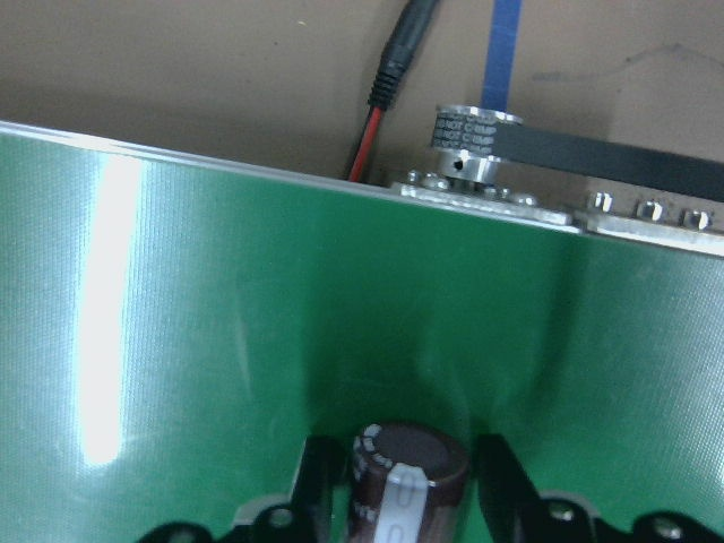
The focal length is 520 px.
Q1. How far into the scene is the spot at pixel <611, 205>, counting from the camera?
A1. Along the camera's viewing axis, the spot at pixel <611, 205> is 5.6 inches out.

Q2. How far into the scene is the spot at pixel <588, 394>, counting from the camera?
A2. Along the camera's viewing axis, the spot at pixel <588, 394> is 5.8 inches out.

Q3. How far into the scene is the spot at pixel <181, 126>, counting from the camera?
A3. Along the camera's viewing axis, the spot at pixel <181, 126> is 7.6 inches out.

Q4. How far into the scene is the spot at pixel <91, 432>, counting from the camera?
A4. Along the camera's viewing axis, the spot at pixel <91, 432> is 5.7 inches out.

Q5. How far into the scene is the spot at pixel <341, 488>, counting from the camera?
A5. Along the camera's viewing axis, the spot at pixel <341, 488> is 5.9 inches out.

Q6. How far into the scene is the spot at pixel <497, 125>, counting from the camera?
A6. Along the camera's viewing axis, the spot at pixel <497, 125> is 6.0 inches out.

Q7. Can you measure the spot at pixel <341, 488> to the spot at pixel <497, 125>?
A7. A straight line from the spot at pixel <341, 488> to the spot at pixel <497, 125> would be 4.5 inches long.

